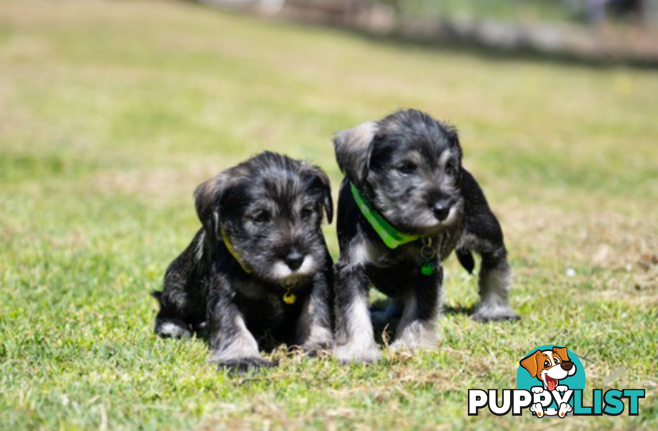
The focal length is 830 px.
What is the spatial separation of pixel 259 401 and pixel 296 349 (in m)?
1.16

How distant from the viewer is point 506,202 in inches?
454

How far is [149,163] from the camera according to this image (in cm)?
1378

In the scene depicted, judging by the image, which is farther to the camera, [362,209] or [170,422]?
[362,209]

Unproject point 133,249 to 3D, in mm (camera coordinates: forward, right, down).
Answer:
(8727, -2056, 363)

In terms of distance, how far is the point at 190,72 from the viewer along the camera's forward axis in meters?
21.3

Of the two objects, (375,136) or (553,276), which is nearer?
(375,136)

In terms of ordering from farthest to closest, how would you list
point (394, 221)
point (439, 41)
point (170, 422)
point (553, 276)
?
point (439, 41), point (553, 276), point (394, 221), point (170, 422)

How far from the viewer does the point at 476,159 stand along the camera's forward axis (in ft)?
46.9

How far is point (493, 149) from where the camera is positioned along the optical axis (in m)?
15.1

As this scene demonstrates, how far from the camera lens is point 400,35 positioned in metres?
31.8

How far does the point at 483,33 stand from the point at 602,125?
47.2 feet

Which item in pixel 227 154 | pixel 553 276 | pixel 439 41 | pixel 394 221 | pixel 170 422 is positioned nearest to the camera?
pixel 170 422

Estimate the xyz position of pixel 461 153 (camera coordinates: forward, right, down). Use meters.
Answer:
(6.03, 0.96, -0.45)

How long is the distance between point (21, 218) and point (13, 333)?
4176mm

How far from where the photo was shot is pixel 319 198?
577cm

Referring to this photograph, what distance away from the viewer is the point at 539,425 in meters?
4.43

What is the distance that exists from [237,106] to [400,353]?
13092 mm

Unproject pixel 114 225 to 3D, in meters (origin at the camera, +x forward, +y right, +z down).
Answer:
(9.89, -2.56, 0.12)

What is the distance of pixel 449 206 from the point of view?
5461mm

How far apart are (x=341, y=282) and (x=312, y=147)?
9078mm

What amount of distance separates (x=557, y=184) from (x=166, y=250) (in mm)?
6676
